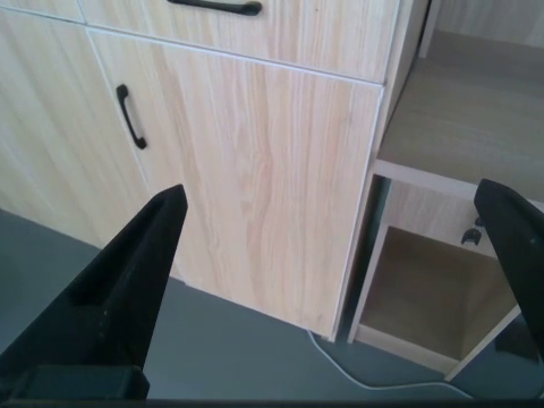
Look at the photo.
Let me check the distance from the point at x=134, y=52 to the point at x=264, y=77. In meters, please. Digits only.
0.220
By how much does the camera's distance to the point at x=358, y=282 exceed its distance to the point at x=188, y=156 in meters? Digits only.
0.242
I'd like the distance from the camera to the point at x=251, y=117. In meters, please. Digits only.
0.573
Pick the farther one: the point at x=264, y=77 or the point at x=373, y=232.
point at x=373, y=232
Tell me: the point at x=223, y=384 or the point at x=134, y=52, which is nearer the camera?
point at x=134, y=52
Please determine how far apart the point at x=373, y=232 and the point at x=223, y=384 are. In meters, please. Digits only.
0.620
